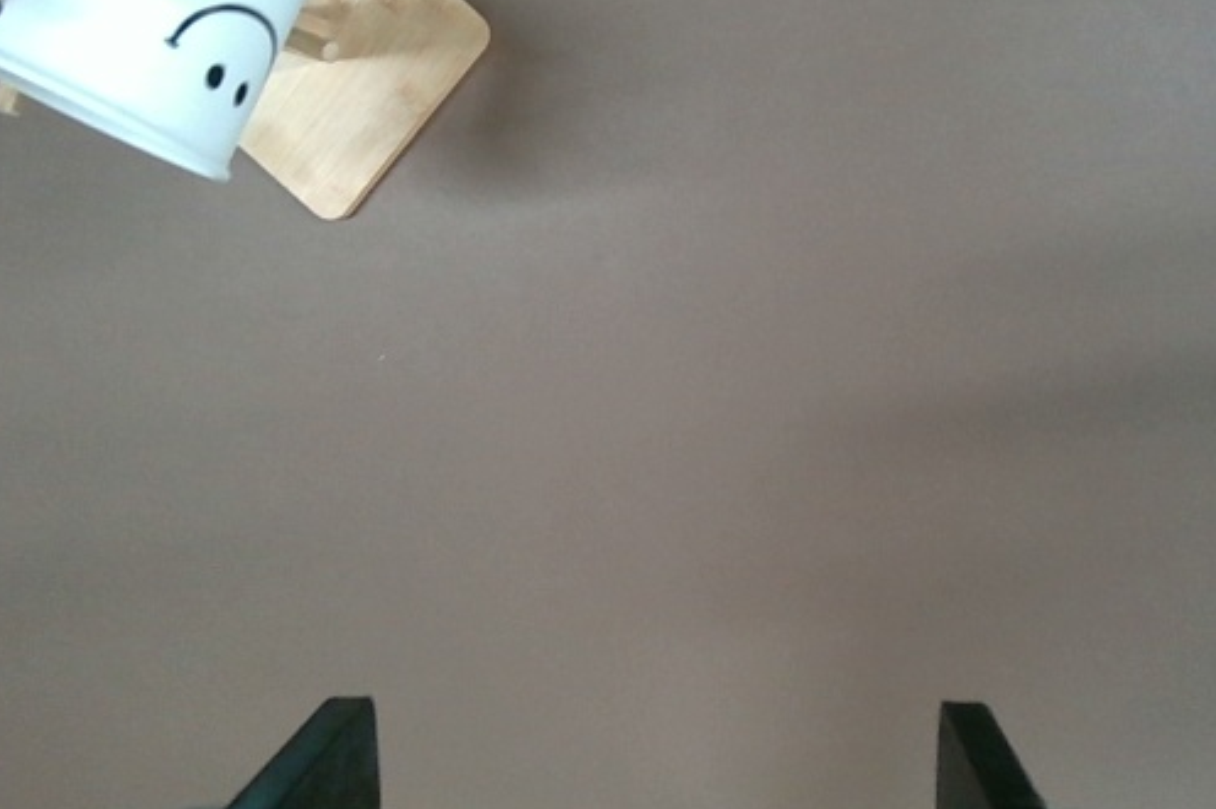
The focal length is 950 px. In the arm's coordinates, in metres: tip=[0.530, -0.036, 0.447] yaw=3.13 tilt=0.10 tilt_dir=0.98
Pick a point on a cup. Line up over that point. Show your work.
Cup: pixel (153, 45)
Spot straight below the gripper: (741, 370)
Offset right in the picture ≈ -0.181 m
Offset up in the picture ≈ 0.151 m
Picture right, in the arm's axes = (cos(yaw), sin(yaw)) = (cos(3.13), sin(3.13)) = (-1.000, 0.012)
Picture up, in the arm's axes = (-sin(yaw), cos(yaw)) = (-0.012, -1.000)
Move = offset right × picture right + offset up × picture up = -0.181 × (-1.000, 0.012) + 0.151 × (-0.012, -1.000) = (0.179, -0.153) m
New position = tip + move = (0.530, -0.036) + (0.179, -0.153) = (0.709, -0.189) m
Distance to move = √(0.179² + (-0.153)²) = 0.235 m
Already lined up (within 0.02 m)? 0.235 ≥ 0.02, so no
